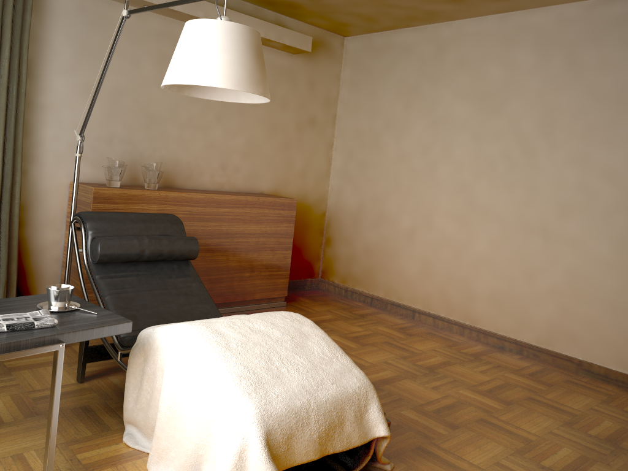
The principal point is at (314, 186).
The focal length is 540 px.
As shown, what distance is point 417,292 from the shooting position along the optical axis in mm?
4504

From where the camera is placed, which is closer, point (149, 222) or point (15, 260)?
point (149, 222)

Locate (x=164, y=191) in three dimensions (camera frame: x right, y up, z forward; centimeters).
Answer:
(-102, -3, 370)

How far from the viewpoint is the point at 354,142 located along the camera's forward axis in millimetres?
5121

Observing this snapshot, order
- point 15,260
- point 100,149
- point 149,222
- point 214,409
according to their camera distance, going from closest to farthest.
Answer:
point 214,409, point 149,222, point 15,260, point 100,149

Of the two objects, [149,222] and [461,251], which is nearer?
[149,222]

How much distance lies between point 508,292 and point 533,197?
0.72 meters

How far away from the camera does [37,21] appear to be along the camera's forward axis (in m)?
3.44

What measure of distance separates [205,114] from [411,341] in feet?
7.68

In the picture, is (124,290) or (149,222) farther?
(149,222)

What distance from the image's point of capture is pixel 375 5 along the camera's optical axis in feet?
13.8

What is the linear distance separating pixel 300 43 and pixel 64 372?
10.1 ft

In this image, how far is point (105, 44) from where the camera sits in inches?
147

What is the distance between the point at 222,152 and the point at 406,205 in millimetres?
1616

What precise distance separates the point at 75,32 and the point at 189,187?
4.50ft

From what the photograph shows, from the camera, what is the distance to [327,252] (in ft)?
17.4

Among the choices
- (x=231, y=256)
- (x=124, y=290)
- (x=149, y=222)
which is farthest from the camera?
(x=231, y=256)

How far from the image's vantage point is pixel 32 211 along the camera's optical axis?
3.52 meters

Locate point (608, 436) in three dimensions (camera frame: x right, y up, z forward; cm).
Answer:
(143, -122, 264)

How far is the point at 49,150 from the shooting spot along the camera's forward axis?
3556 mm

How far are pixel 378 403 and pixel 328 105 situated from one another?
11.7ft

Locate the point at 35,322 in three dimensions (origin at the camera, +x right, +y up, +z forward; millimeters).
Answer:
(-925, -450, 1797)

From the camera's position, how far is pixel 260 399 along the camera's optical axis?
1.75 meters
